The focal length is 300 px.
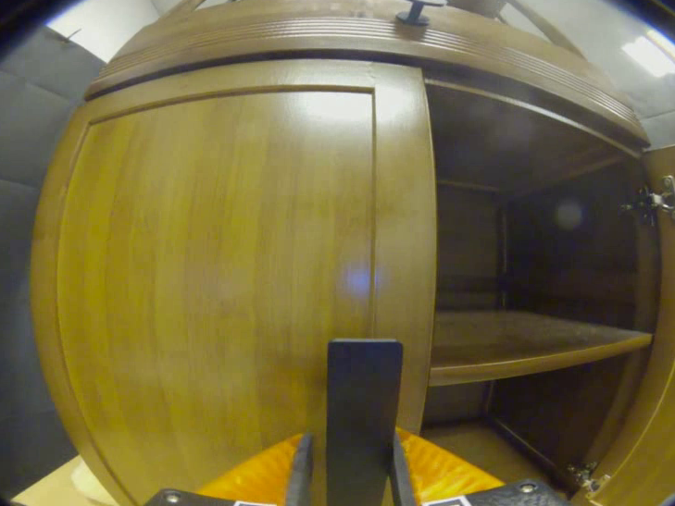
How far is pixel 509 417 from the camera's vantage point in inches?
10.42

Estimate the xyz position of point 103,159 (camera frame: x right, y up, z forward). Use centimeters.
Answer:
(-11.0, 5.5, 10.2)

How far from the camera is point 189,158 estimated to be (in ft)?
0.345

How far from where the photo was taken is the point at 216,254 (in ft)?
0.339

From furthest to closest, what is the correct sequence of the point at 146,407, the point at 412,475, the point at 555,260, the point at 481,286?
the point at 481,286 → the point at 555,260 → the point at 146,407 → the point at 412,475

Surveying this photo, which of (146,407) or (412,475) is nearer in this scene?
(412,475)

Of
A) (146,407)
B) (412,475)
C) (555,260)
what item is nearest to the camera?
(412,475)

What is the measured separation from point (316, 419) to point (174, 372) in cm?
6.2

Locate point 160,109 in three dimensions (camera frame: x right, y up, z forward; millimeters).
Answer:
(-81, 79, 106)

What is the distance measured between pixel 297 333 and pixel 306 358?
0.038ft

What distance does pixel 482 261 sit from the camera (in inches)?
13.47

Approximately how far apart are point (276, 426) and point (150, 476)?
95 mm

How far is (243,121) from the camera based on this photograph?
108mm

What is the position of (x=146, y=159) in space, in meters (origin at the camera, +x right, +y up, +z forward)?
(-0.082, 0.048, 0.104)

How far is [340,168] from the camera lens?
0.359 ft

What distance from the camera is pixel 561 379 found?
203mm

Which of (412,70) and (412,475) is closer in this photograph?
(412,475)

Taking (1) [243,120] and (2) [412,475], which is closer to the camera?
(2) [412,475]

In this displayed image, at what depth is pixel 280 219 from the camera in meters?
0.106

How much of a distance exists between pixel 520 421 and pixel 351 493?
0.967ft

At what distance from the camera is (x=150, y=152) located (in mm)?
104

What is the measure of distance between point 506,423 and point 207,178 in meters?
0.409
